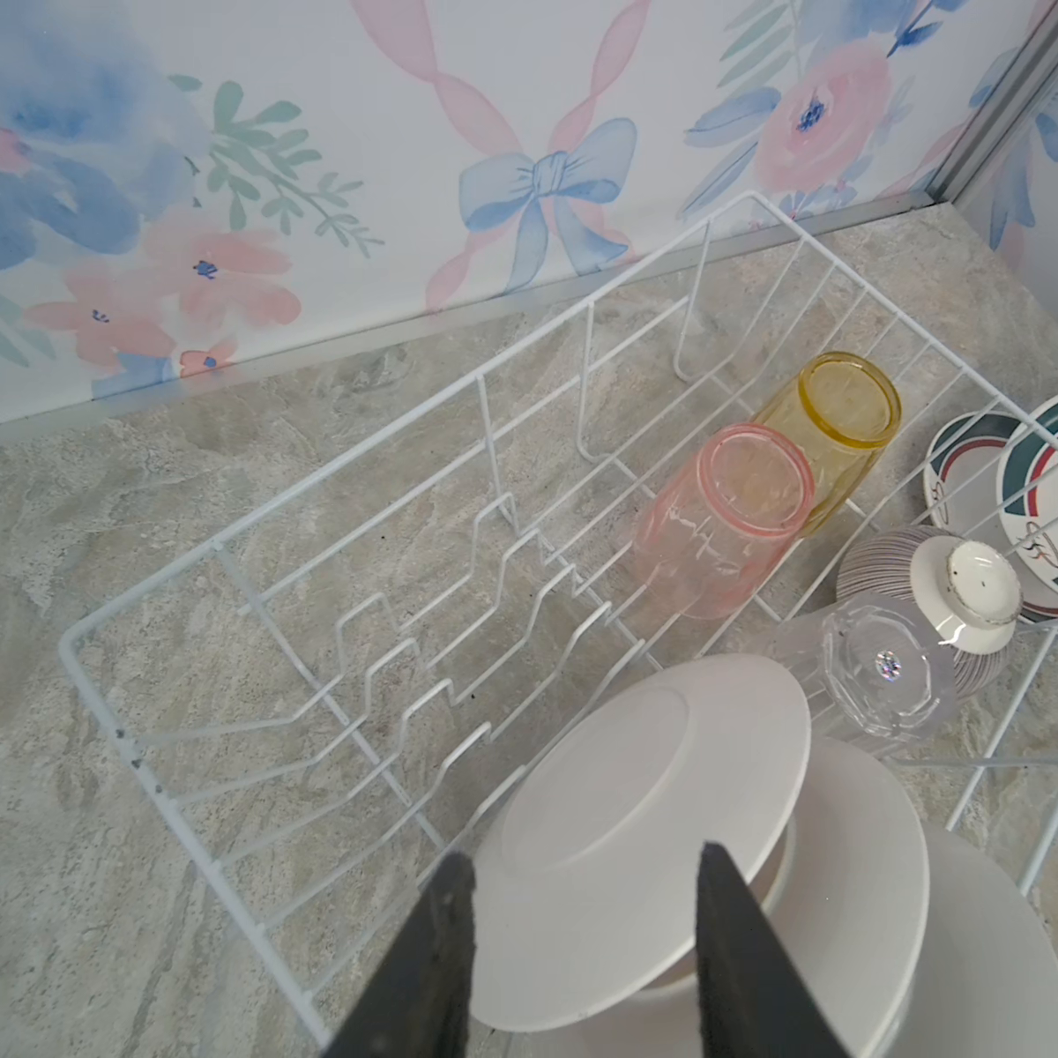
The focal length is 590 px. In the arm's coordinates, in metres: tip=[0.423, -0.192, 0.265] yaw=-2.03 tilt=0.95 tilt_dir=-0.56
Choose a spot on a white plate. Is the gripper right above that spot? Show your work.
White plate: pixel (680, 769)
Where the gripper would land: (500, 877)
Offset right in the image: about 0.057 m
Offset up in the image: about 0.033 m
Image right, in the arm's axes = (cos(yaw), sin(yaw)) = (cos(-2.03), sin(-2.03)) = (-0.443, -0.896)
Image up, in the arm's axes = (-sin(yaw), cos(yaw)) = (0.896, -0.443)
Move = offset right * image right + offset up * image up = 0.057 * (-0.443, -0.896) + 0.033 * (0.896, -0.443) = (0.004, -0.066) m
Goal = tip + move = (0.423, -0.192) + (0.004, -0.066) = (0.427, -0.258) m
Distance to move = sqrt(0.004^2 + (-0.066)^2) = 0.066 m
Lined up (within 0.02 m)? 0.066 >= 0.02, so no
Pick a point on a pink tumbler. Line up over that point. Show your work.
Pink tumbler: pixel (721, 523)
Where the gripper would land: (500, 877)
Offset right in the image: about 0.098 m
Offset up in the image: about 0.145 m
Image right, in the arm's axes = (cos(yaw), sin(yaw)) = (cos(-2.03), sin(-2.03)) = (-0.443, -0.896)
Image up, in the arm's axes = (-sin(yaw), cos(yaw)) = (0.896, -0.443)
Move = offset right * image right + offset up * image up = 0.098 * (-0.443, -0.896) + 0.145 * (0.896, -0.443) = (0.087, -0.152) m
Goal = tip + move = (0.423, -0.192) + (0.087, -0.152) = (0.510, -0.344) m
Distance to move = sqrt(0.087^2 + (-0.152)^2) = 0.175 m
Lined up to begin with (within 0.02 m)? 0.175 >= 0.02, so no
